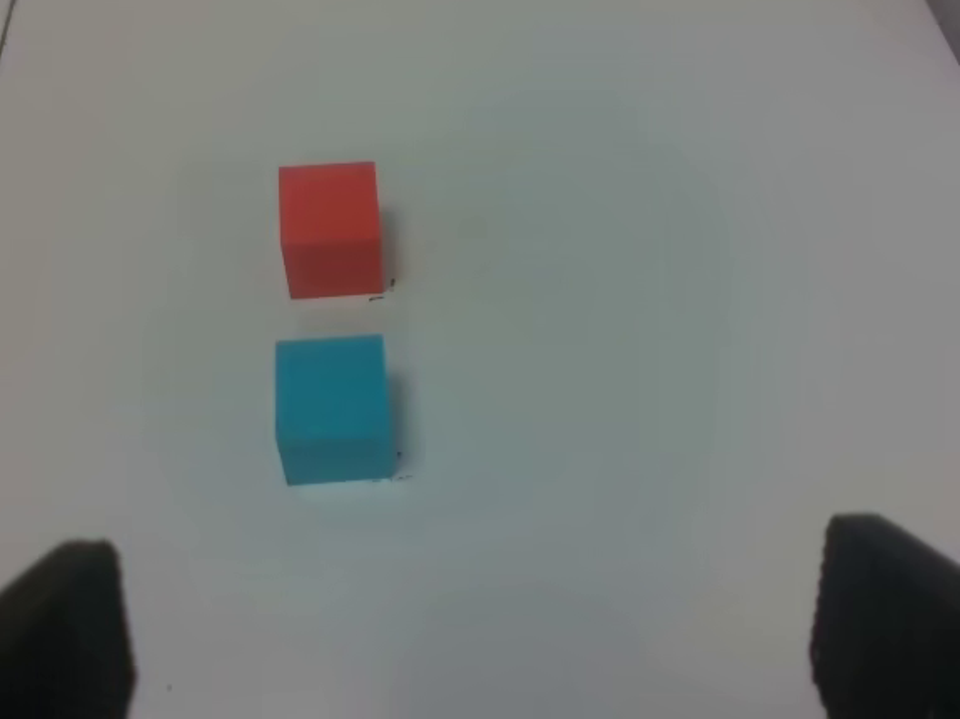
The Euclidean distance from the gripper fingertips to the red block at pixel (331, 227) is 29 cm.
